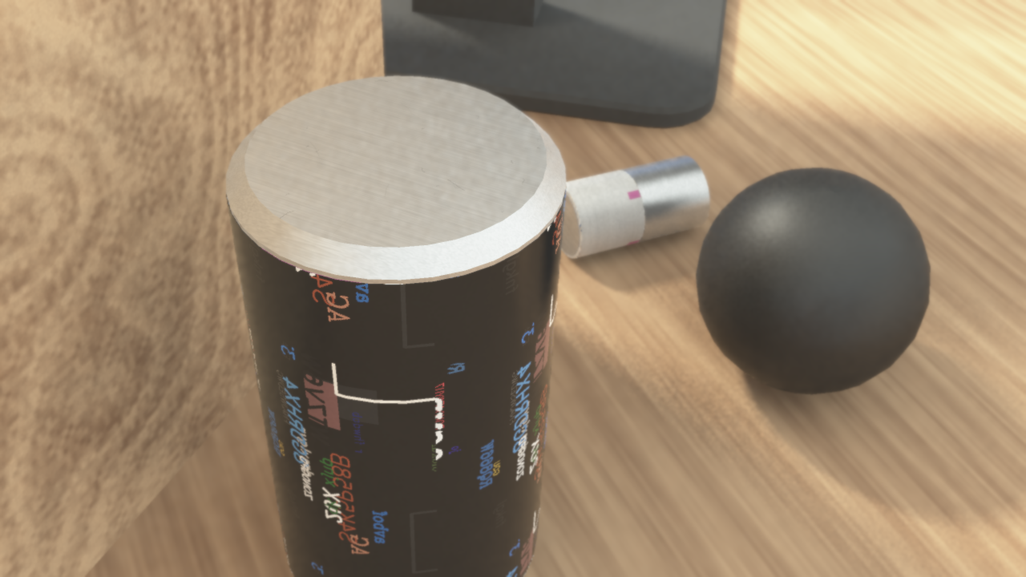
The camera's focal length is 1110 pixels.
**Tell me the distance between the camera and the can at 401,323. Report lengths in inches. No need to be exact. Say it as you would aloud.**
eight inches

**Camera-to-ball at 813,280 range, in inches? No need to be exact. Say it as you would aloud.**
twelve inches

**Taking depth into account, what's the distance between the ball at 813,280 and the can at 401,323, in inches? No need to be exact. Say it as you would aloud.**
five inches

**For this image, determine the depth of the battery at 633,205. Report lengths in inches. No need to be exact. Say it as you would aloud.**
fifteen inches

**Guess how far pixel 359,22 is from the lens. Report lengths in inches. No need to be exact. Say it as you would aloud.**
thirteen inches

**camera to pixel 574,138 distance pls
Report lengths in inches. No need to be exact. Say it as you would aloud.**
seventeen inches

